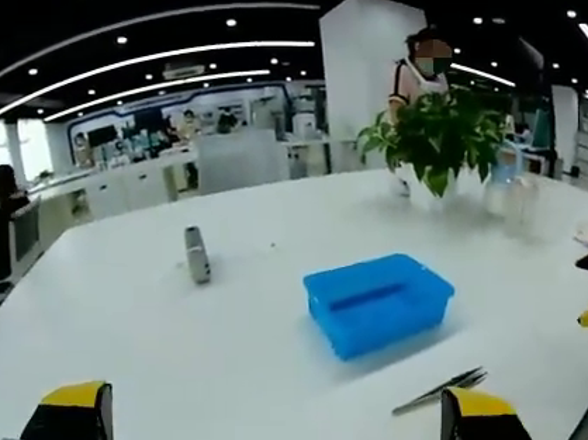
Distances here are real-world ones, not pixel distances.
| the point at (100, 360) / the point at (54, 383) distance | 8.3 centimeters |
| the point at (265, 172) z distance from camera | 180.4 centimeters |
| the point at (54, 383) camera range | 25.3 centimeters |
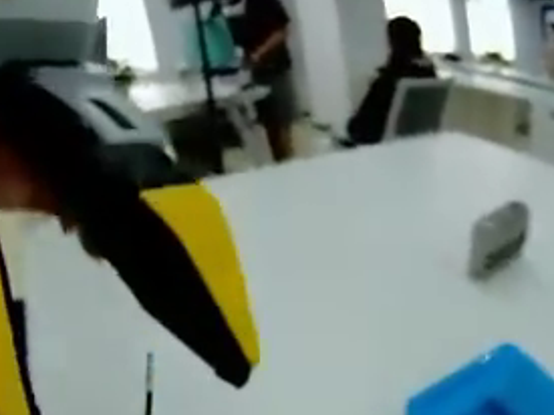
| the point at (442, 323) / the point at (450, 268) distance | 11.4 centimeters |
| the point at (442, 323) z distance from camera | 40.5 centimeters |
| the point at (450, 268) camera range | 50.0 centimeters |
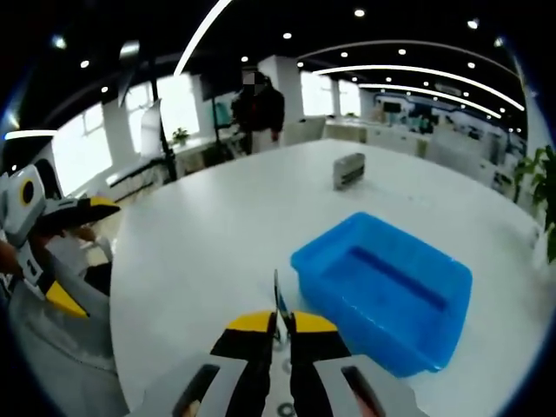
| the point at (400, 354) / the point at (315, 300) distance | 9.9 centimeters |
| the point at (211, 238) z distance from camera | 29.5 centimeters |
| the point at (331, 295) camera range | 13.8 centimeters |
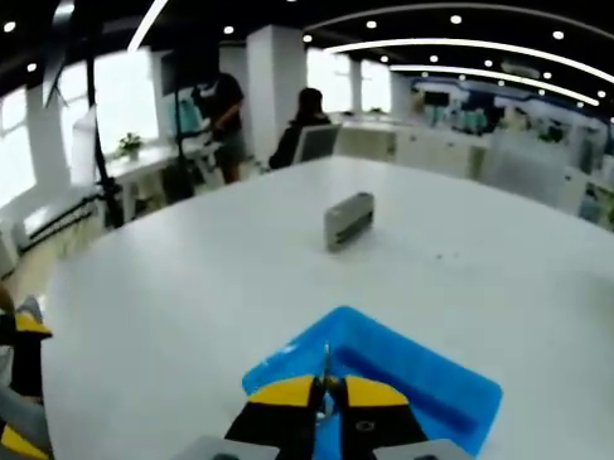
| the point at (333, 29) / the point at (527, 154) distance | 419.1 centimeters |
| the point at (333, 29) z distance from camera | 370.4 centimeters |
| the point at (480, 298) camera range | 29.7 centimeters |
